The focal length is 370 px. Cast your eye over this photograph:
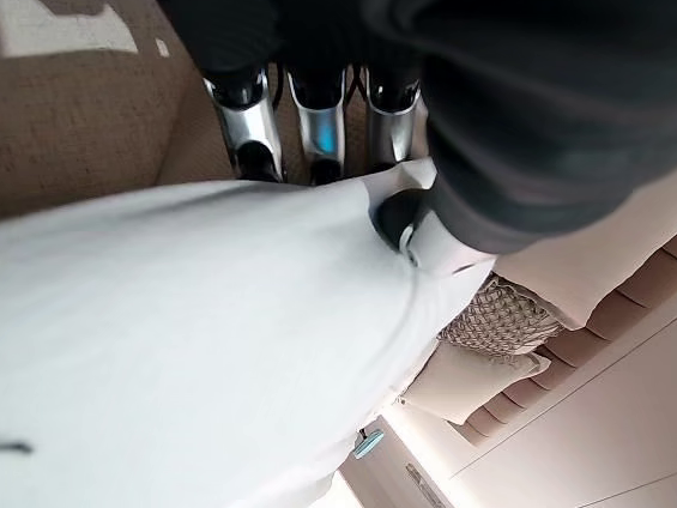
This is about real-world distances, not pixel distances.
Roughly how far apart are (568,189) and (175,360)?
10.4cm

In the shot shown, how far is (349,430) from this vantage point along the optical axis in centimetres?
14.2

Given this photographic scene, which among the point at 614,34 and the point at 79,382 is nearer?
the point at 614,34

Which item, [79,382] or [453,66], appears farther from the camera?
[79,382]

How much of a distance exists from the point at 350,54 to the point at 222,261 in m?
0.07

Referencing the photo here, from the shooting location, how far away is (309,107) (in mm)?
136

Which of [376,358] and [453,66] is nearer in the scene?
[453,66]

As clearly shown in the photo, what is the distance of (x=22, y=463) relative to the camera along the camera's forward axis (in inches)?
3.39

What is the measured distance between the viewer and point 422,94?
77mm

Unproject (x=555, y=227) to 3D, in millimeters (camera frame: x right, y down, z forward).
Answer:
(50, -6, 88)

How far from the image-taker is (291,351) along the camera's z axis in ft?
0.40

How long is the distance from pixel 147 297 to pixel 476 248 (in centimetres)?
9.4

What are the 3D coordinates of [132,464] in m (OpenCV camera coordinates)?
(-0.056, 0.057, 0.099)

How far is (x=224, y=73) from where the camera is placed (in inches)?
4.06

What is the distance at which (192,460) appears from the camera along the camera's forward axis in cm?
10.9

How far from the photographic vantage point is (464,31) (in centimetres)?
5.8

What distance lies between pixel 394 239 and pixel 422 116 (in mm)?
58
